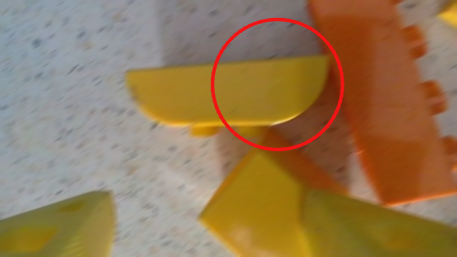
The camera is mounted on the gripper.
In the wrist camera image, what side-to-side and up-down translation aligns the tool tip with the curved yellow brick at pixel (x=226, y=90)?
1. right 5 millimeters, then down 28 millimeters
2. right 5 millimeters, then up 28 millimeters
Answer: 2
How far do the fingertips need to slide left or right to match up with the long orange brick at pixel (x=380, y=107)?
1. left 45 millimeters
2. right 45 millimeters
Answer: 2
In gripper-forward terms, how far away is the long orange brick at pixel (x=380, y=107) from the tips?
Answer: 6 millimeters
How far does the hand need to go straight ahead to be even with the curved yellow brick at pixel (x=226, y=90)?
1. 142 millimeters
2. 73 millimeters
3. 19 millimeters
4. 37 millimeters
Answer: 3
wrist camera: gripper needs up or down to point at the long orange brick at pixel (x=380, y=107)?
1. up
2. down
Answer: 1
